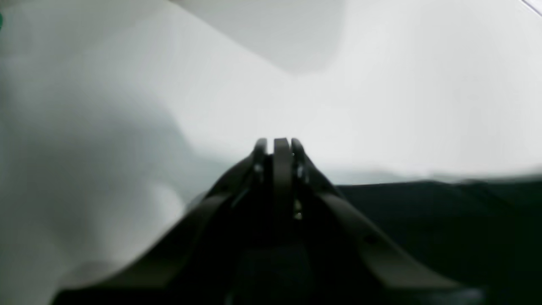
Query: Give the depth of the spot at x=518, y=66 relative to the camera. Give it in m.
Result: 0.282 metres
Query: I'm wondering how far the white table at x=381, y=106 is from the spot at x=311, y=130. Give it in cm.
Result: 8.4 centimetres
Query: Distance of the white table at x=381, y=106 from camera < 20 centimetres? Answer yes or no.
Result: no
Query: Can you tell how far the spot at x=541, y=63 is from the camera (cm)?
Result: 28.7 centimetres
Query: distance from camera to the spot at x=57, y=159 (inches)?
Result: 7.6 inches
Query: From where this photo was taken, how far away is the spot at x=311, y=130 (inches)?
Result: 8.9 inches
